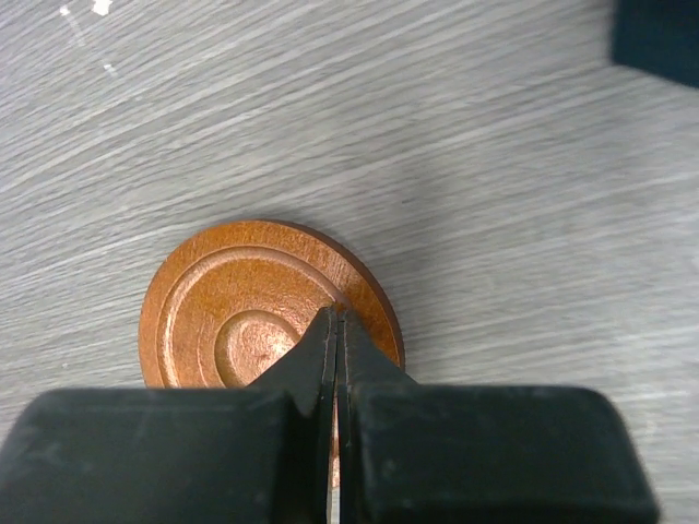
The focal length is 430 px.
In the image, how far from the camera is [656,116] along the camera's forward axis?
0.12m

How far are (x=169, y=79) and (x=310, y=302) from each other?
0.10 m

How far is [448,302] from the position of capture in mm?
148

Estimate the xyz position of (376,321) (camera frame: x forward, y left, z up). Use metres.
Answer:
(0.146, -0.011, -0.018)

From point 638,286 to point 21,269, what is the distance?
261mm

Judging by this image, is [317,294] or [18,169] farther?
[18,169]

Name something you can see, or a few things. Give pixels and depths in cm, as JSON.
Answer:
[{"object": "dark folded cloth", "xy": [655, 37], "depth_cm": 11.3}]

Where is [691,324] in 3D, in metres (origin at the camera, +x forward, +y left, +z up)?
(0.127, -0.105, -0.017)

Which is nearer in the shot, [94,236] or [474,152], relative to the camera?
[474,152]

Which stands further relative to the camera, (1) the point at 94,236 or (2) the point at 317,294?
(1) the point at 94,236

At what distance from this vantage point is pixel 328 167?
0.15m

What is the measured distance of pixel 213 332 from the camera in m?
0.17

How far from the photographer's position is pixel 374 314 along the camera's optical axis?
0.15 metres

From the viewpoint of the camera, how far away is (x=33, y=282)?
0.21 metres

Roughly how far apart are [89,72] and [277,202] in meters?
0.10

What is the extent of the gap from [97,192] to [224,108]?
73 mm

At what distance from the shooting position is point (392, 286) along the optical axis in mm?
153

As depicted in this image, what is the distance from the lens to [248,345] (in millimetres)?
166
